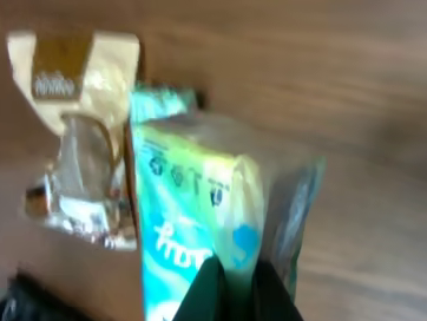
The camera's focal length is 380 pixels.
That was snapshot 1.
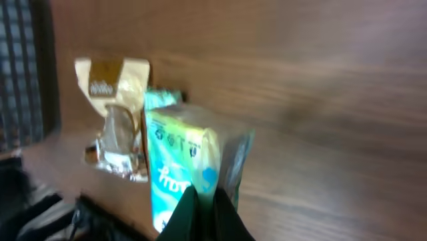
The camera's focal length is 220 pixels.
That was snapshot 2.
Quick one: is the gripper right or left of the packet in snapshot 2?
right
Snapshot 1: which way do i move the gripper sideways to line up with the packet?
left
